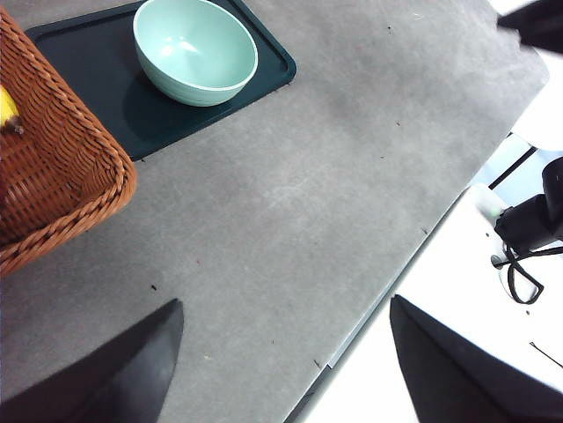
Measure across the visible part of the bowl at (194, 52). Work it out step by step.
True size ≈ 12.2 cm
Edge pixels: (136, 53), (258, 53)
Apparent size = 258 - 136 = 122 px
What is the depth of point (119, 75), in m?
0.405
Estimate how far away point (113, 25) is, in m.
0.429
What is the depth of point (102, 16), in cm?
42.6
